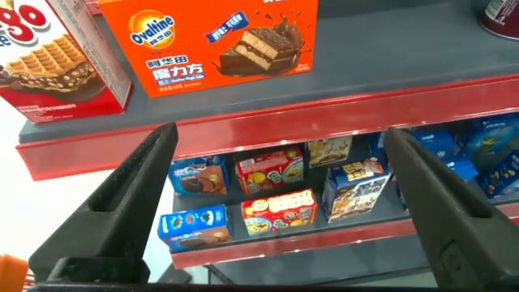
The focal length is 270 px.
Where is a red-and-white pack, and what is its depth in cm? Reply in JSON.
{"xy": [66, 82], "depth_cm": 18.8}
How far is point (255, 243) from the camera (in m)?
0.539
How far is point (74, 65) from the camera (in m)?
0.179
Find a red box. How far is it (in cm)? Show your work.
Location: (272, 169)
Edge pixels: (238, 178), (303, 162)
Span in pixels = sqrt((303 - 238)^2 + (178 - 162)^2) = 67 px
Real span: about 13.5 cm
Distance from the camera = focal length * real span / span in pixels = 270 * 13.5 / 67 = 54.4 cm
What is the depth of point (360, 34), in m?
0.261
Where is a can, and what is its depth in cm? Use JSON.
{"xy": [499, 17], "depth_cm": 25.8}
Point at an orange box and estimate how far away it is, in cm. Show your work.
Location: (200, 45)
Edge pixels: (122, 49), (313, 49)
Span in pixels = 313 - 122 = 191 px
Real span: about 14.1 cm
Distance from the camera = focal length * real span / span in pixels = 270 * 14.1 / 191 = 19.9 cm
